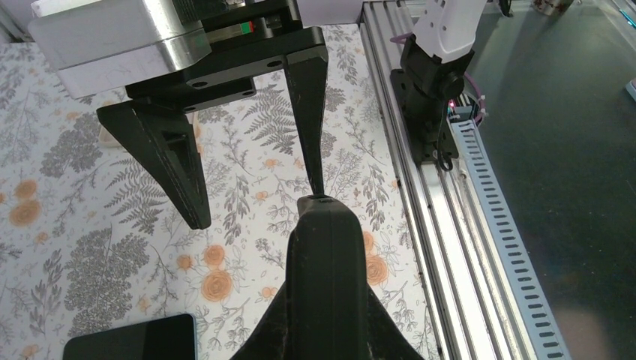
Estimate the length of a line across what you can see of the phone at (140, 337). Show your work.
Actual size ≈ 13.7 cm
Endpoints: (77, 337), (195, 337)
Apparent size = 195 − 77 = 118 px
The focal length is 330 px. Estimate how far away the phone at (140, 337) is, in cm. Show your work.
Depth = focal length × actual size / apparent size = 330 × 13.7 / 118 = 38.3 cm
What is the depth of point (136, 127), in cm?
15.7
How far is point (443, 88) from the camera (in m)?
0.431
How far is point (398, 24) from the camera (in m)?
0.670
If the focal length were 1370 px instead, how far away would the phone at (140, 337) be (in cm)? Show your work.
Depth = focal length × actual size / apparent size = 1370 × 13.7 / 118 = 159.1 cm
